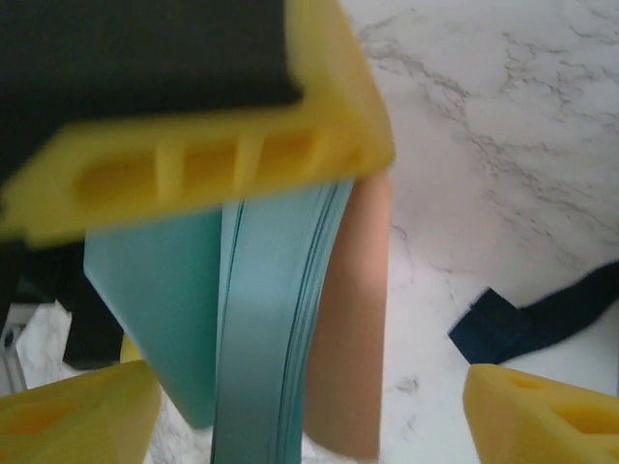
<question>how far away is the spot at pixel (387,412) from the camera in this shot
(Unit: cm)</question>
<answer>21.7 centimeters from the camera.</answer>
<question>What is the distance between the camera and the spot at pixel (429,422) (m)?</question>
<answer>That's 0.203 meters.</answer>
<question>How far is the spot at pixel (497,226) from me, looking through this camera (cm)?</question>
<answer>22.3 centimeters.</answer>
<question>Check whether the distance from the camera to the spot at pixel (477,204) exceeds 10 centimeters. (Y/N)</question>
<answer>Y</answer>
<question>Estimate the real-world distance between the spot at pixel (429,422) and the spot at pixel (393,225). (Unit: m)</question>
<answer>Approximately 0.123 meters.</answer>
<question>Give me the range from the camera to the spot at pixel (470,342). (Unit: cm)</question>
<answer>The camera is 19.7 centimeters from the spot at pixel (470,342).</answer>
